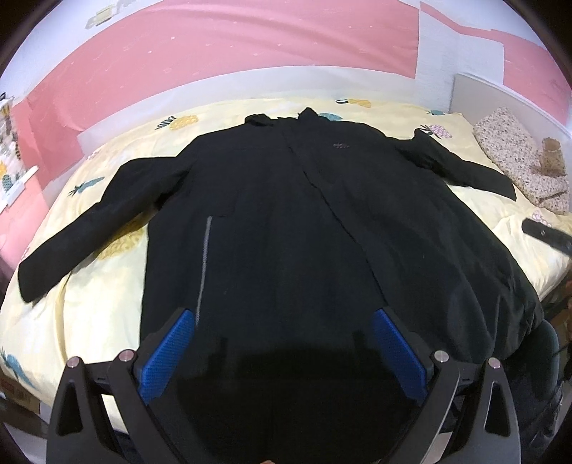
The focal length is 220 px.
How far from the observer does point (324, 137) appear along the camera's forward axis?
440 millimetres

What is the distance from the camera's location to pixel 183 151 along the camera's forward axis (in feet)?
1.410

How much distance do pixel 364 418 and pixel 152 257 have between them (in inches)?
10.21

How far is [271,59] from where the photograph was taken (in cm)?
65.0

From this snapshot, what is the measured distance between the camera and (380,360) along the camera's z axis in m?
0.138

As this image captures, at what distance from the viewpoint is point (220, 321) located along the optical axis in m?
0.178

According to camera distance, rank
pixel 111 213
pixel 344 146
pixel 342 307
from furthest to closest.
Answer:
pixel 344 146
pixel 111 213
pixel 342 307

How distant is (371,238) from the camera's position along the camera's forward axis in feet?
0.715

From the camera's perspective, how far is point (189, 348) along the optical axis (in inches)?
6.33

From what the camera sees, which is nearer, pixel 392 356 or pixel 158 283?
pixel 392 356

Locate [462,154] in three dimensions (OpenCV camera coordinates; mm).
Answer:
(635, -321, 533)

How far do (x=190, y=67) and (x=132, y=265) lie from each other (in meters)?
0.836

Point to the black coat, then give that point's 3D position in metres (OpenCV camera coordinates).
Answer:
(286, 232), at (0.004, -0.014, 0.239)

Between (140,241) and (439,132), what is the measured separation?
1.044m

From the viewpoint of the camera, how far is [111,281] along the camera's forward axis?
9.19 inches

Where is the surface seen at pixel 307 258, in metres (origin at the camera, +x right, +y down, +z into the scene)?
(0.024, 0.013, 0.212)

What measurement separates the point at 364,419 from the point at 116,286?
1.018ft

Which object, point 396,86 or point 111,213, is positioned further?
point 396,86
